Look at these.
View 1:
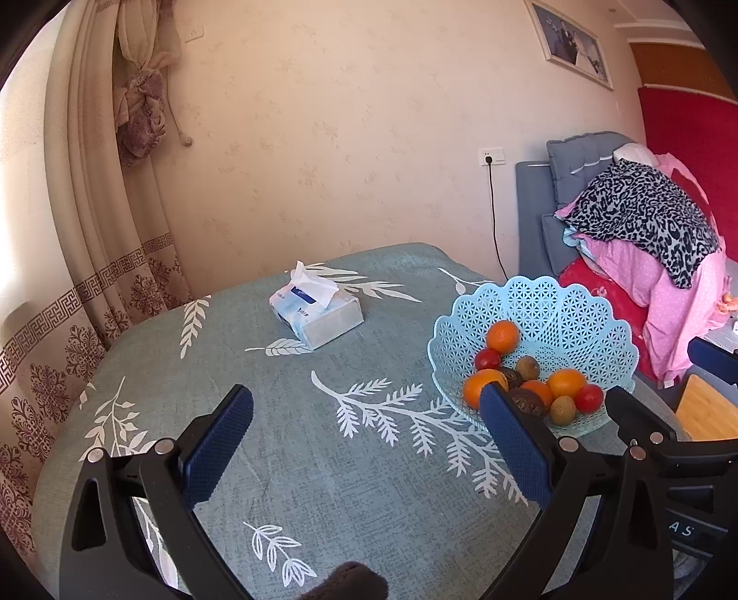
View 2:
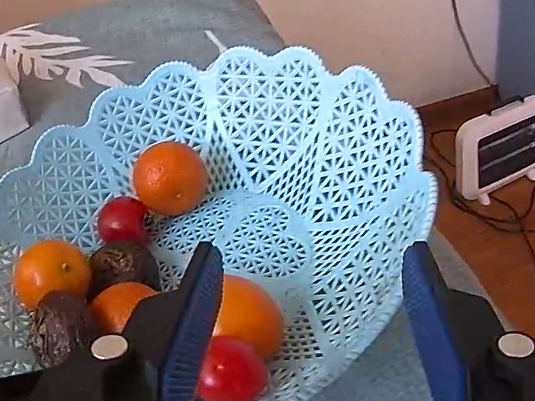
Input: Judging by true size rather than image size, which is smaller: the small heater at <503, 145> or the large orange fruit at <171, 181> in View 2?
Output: large orange fruit
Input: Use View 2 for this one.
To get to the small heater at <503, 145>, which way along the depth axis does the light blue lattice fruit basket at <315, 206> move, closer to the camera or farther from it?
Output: farther
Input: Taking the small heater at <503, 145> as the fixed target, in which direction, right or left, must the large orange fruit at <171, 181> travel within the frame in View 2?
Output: right
